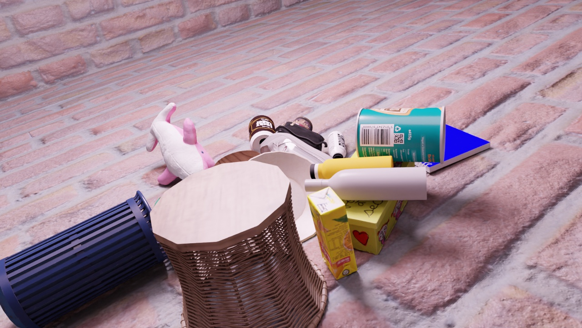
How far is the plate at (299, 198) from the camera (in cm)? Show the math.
Opposite edges: (262, 153), (315, 235)
Actual size ~ 18.4 cm
Size in the image = sqrt((315 - 262)**2 + (235 - 153)**2) = 98 px
Focal length ~ 420 px
Distance from the camera = focal length * actual size / size in the image = 420 * 18.4 / 98 = 78.9 cm
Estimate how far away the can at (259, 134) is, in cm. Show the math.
Opposite edges: (260, 115), (260, 153)
Actual size ~ 9.9 cm
Size in the image = 153 - 115 = 38 px
Distance from the camera = focal length * actual size / size in the image = 420 * 9.9 / 38 = 109.4 cm
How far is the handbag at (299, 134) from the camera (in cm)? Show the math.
Opposite edges: (277, 126), (326, 146)
Actual size ~ 12.4 cm
Size in the image = sqrt((326 - 277)**2 + (146 - 126)**2) = 53 px
Distance from the camera = focal length * actual size / size in the image = 420 * 12.4 / 53 = 98.3 cm
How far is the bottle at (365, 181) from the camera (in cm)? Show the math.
Opposite edges: (304, 184), (427, 184)
Actual size ~ 20.2 cm
Size in the image = 427 - 304 = 123 px
Distance from the camera = focal length * actual size / size in the image = 420 * 20.2 / 123 = 69.0 cm
